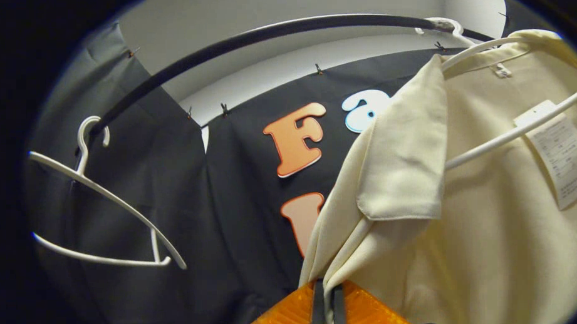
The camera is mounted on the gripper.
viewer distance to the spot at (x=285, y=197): 0.68 meters.
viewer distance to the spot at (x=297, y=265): 0.57 meters.
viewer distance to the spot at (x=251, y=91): 1.37 meters.
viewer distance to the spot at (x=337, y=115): 0.73 meters.
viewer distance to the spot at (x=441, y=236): 0.11 meters.
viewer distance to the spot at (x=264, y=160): 0.80 meters.
